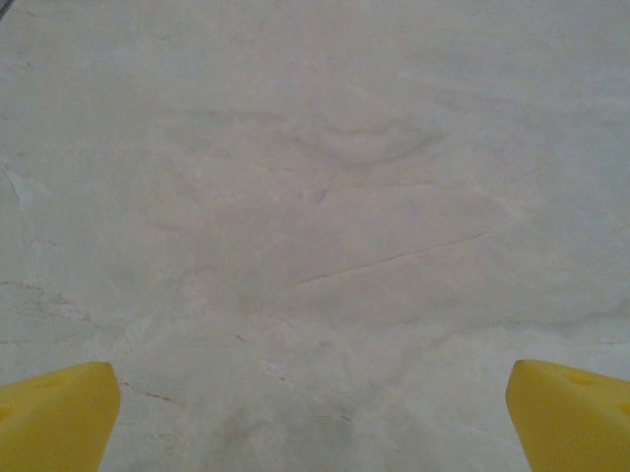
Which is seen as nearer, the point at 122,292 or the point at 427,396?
the point at 427,396

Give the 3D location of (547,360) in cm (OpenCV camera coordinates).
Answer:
(10.9, 5.6, 17.5)

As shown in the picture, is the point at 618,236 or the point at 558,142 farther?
the point at 558,142

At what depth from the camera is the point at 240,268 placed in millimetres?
199

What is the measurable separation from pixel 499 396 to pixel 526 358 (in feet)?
0.07

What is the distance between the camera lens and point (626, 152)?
22.7 cm

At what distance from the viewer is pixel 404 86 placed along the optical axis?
256 mm

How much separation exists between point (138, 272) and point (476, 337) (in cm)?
17.0

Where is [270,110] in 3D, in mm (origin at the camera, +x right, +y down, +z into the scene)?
(-25, -81, 248)

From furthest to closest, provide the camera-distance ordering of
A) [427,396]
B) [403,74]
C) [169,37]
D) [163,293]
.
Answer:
[169,37] > [403,74] > [163,293] > [427,396]

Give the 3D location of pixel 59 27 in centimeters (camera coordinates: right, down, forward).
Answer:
(-19.0, -16.0, 29.1)

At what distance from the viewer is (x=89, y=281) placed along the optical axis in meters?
0.20

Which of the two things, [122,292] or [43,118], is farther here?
[43,118]

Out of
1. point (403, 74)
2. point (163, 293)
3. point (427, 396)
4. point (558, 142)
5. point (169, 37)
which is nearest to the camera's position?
point (427, 396)

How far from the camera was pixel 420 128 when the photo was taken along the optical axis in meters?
0.24

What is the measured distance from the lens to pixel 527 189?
8.55 inches

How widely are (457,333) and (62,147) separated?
0.825 feet

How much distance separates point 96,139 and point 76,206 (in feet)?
0.16

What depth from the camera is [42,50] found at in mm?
279

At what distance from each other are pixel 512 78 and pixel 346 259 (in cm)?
17.7

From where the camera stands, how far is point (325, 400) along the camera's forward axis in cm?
17.0

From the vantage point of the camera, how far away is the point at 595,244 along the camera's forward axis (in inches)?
7.91

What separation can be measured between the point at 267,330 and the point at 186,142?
12.9 cm
